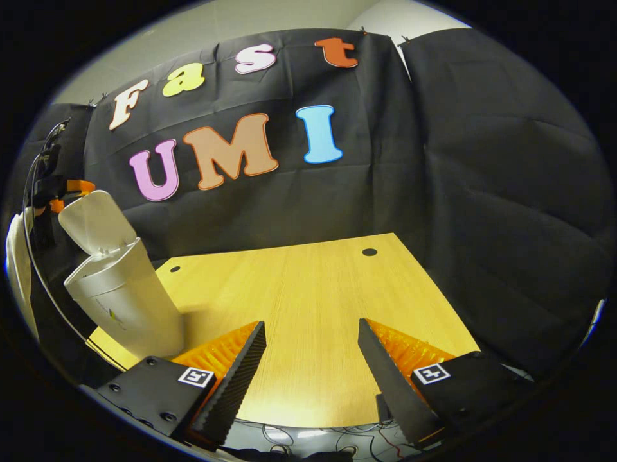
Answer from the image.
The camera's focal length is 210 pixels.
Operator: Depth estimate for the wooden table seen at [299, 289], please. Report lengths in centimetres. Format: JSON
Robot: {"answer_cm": 59.4}
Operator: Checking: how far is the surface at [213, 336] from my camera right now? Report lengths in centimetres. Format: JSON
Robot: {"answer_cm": 42.4}
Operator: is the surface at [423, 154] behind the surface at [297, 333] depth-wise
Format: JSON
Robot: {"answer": true}
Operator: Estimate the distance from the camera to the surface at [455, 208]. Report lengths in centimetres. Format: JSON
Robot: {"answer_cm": 77.4}
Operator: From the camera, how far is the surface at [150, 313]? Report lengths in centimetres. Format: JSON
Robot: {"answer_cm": 31.6}
